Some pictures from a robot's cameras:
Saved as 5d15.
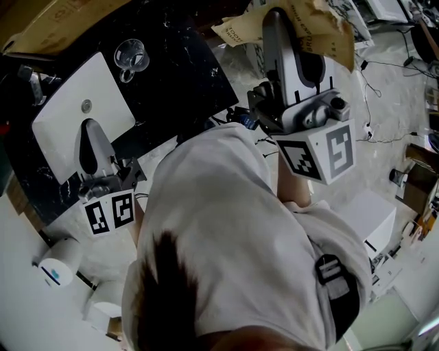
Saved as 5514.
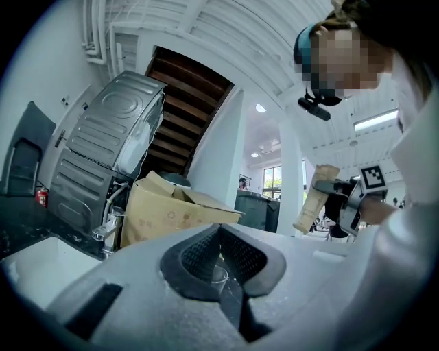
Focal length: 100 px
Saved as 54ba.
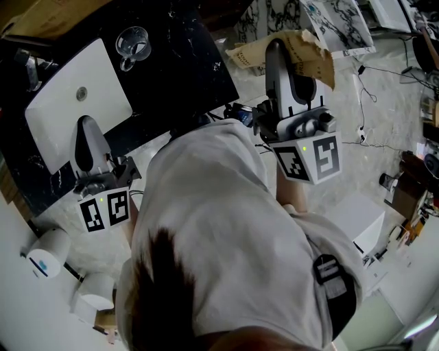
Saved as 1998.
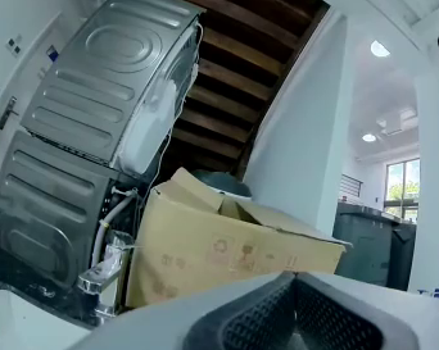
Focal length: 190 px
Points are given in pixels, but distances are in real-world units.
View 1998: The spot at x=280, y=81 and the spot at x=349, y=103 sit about nine hundred thirty-three millimetres from each other.
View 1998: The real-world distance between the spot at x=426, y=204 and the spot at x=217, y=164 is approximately two thousand two hundred eighty-two millimetres.
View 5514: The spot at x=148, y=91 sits six hundred twenty-four millimetres from the camera.
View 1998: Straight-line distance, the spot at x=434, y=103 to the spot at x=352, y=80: eight hundred twenty-five millimetres.
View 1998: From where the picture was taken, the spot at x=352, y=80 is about eight hundred seventy millimetres away.
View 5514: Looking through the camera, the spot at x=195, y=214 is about four hundred eighteen millimetres away.
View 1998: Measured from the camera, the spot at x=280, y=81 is one thousand six hundred twenty-nine millimetres away.
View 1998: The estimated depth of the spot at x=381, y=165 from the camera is four thousand one hundred twelve millimetres.
